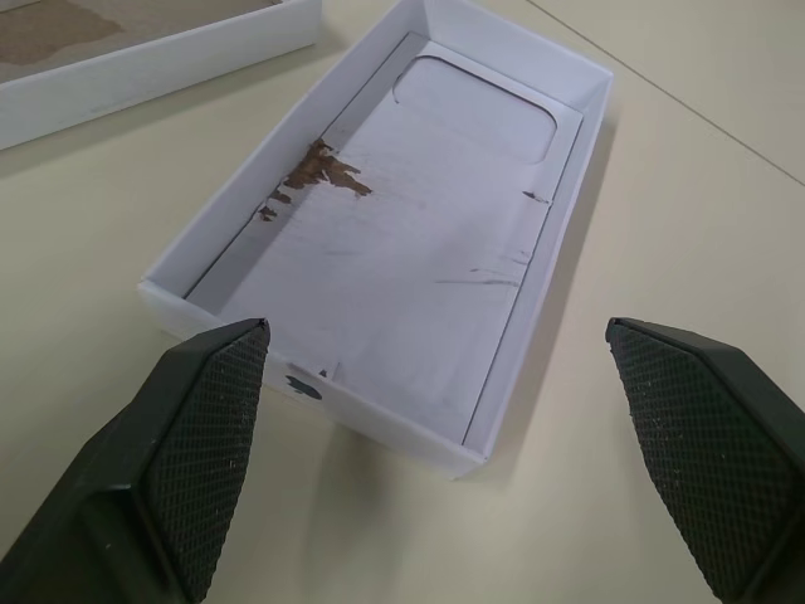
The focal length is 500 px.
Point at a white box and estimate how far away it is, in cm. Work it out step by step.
Position in the image: (393, 246)
Endpoints: (263, 143), (548, 282)
Size in pixels = √((548 − 263)² + (282 − 143)²) = 317 px
True size ≈ 10.2 cm
Depth = focal length × true size / size in pixels = 500 × 10.2 / 317 = 16.1 cm
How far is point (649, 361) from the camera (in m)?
0.09
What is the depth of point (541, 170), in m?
0.21
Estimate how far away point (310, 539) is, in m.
0.12
